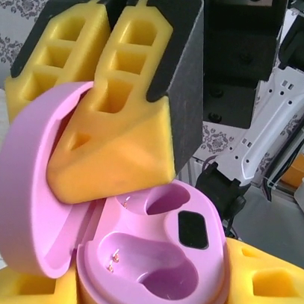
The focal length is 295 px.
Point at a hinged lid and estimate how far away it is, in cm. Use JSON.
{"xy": [27, 192], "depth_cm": 5.6}
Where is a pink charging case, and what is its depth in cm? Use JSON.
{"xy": [155, 268], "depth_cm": 8.0}
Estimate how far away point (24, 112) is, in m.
0.064
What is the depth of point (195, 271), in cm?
7.4
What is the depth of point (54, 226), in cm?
7.6
